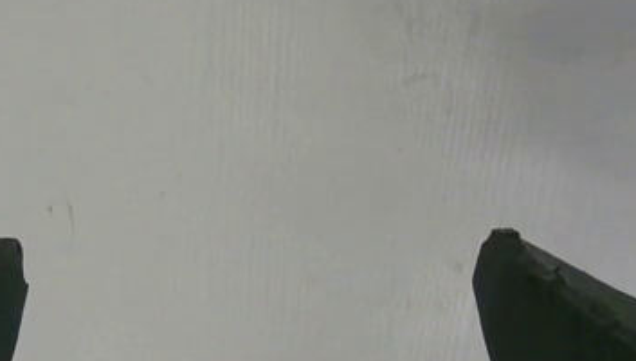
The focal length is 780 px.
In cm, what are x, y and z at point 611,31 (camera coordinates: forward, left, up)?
(32.3, -11.8, 6.0)

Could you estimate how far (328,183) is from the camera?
0.39 m

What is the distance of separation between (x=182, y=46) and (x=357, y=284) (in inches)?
6.01

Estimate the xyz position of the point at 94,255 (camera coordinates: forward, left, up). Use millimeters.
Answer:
(460, 135, -45)

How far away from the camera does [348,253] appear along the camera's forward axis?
0.39m

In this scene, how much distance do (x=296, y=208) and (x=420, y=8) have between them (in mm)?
118

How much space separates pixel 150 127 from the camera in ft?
1.39

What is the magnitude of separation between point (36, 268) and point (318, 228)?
7.87 inches

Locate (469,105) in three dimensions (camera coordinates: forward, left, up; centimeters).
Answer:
(35.3, -6.7, 3.4)

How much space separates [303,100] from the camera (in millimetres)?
384

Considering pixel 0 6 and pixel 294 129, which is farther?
pixel 0 6

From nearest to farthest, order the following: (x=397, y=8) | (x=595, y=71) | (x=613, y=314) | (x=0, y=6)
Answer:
(x=613, y=314)
(x=595, y=71)
(x=397, y=8)
(x=0, y=6)

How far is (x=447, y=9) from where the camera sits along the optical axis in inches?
13.64

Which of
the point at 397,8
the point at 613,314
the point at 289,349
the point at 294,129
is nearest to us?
the point at 613,314

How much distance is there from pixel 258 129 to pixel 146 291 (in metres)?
0.13

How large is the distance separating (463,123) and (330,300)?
11.5cm

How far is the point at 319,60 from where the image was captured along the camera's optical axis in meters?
0.38

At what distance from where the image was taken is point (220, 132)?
1.334ft

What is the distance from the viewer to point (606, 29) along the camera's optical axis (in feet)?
1.06

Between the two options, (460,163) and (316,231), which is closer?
(460,163)

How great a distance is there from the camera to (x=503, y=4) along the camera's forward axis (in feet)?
1.11

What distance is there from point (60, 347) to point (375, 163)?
0.821 feet
